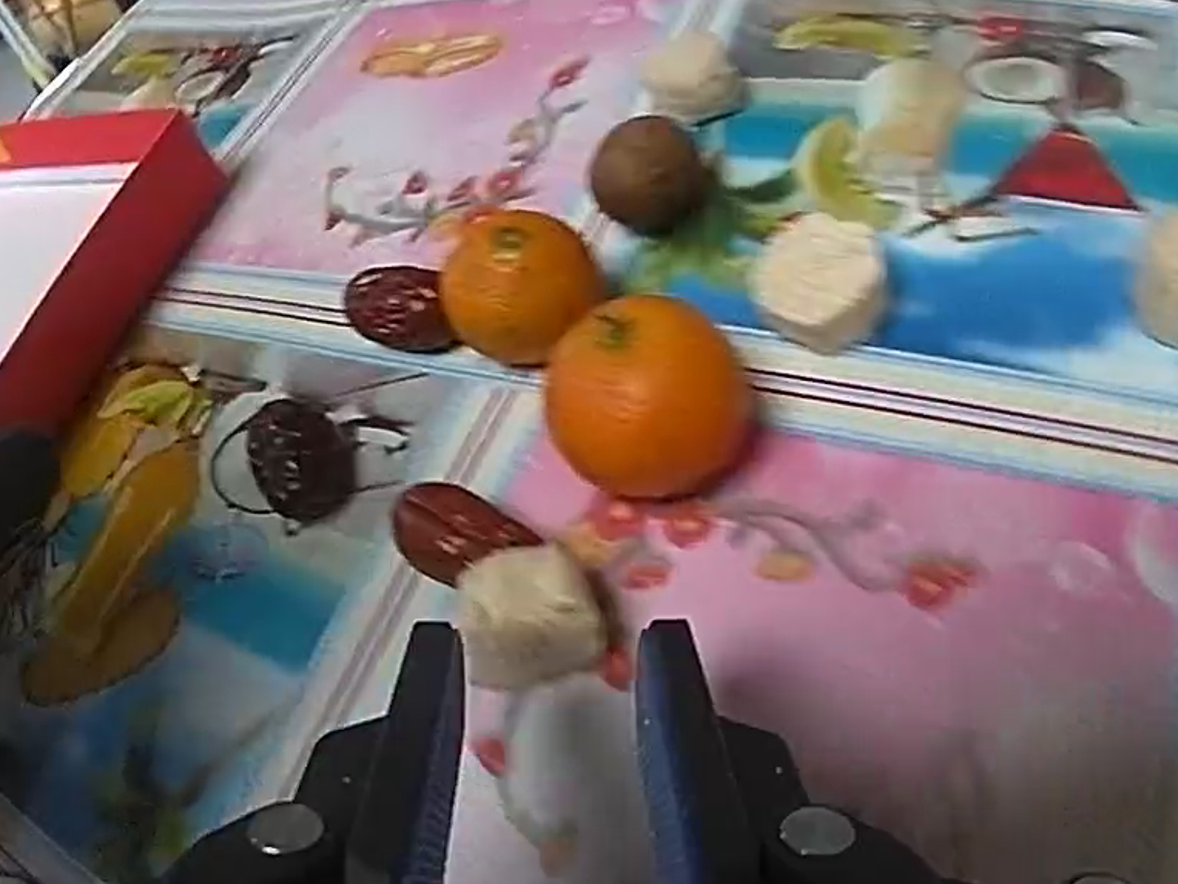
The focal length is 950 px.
- open gripper how much for the orange seen at 651,403? No need to be exact. Tell me briefly.
- Looks like 0.03 metres.
- Find the depth of the orange seen at 651,403. No need to be exact. Tell me briefly.
- It's 0.15 metres away.
- Range to the brown round fruit seen at 651,173? No need to be exact. Tell me briefly.
- Maybe 0.19 metres.
- narrower than 0.036 metres, the brown round fruit seen at 651,173? Reply YES or NO.
- YES
